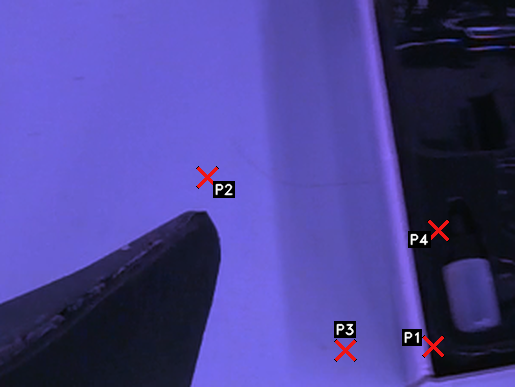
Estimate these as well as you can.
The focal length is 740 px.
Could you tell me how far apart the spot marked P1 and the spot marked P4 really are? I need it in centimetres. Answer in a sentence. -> Measured point to point, the spot marked P1 and the spot marked P4 are 5.3 cm apart.
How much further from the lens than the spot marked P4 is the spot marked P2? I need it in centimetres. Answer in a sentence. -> The front-to-back separation from the spot marked P4 back to the spot marked P2 is 7.6 cm.
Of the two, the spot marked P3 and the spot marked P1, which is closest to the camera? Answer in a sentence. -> Of the spot marked P3 and the spot marked P1, the shallower in depth is the spot marked P1.
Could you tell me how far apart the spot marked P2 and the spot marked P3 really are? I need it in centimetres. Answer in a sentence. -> From the spot marked P2 to the spot marked P3 it is 11.6 cm.
